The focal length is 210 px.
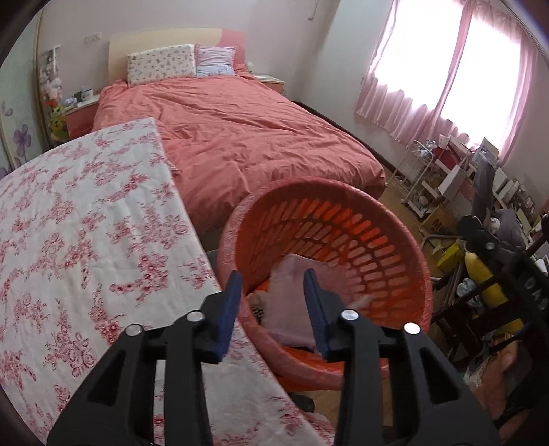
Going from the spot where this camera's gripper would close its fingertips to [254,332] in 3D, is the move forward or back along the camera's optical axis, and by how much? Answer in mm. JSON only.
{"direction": "forward", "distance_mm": 23}

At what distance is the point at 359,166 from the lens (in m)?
0.958

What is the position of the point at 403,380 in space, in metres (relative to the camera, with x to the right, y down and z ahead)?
(0.044, 0.053, 0.047)

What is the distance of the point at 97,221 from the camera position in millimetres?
172

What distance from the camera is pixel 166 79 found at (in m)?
1.419

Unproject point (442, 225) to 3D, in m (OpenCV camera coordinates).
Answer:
(1.393, 0.013, 1.341)

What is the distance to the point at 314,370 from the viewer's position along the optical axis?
14.1 cm

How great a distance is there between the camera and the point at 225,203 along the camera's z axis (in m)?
0.618

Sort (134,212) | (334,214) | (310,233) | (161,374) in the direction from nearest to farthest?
1. (161,374)
2. (134,212)
3. (334,214)
4. (310,233)

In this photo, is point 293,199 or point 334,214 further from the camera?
point 334,214

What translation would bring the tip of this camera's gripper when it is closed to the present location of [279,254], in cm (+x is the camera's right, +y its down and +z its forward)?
(1.1, 2.2, 27.1)

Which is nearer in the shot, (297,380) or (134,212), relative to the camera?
(297,380)

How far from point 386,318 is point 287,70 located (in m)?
3.111

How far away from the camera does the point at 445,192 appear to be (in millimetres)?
1245

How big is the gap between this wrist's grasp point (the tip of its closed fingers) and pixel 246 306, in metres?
0.056

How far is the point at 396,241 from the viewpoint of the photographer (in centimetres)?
29.1

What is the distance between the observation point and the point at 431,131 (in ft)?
4.852

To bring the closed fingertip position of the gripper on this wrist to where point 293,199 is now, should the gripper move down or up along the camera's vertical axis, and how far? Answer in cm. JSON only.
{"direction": "up", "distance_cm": 7.1}

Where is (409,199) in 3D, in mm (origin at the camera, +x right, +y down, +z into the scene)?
(1285, -228, 1696)

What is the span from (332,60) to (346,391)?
3.176 meters

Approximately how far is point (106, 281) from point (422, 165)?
2.410 m

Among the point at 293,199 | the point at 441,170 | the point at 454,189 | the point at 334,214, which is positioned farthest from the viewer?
the point at 441,170

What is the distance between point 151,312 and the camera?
0.445 ft

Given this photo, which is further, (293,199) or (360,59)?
(360,59)

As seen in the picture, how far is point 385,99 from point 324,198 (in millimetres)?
2319

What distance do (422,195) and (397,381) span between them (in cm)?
212.9

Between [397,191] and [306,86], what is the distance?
2.067 m
